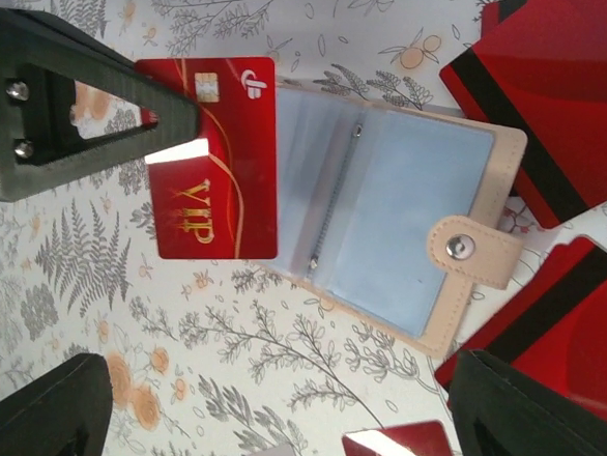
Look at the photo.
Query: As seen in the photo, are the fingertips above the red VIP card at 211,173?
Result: No.
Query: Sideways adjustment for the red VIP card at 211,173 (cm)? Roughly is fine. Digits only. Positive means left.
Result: +3
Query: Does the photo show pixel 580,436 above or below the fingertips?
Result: Below.
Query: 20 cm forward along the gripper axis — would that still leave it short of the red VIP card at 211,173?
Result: No.
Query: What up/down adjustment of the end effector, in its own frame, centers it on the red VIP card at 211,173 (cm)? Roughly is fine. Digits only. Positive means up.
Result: +1
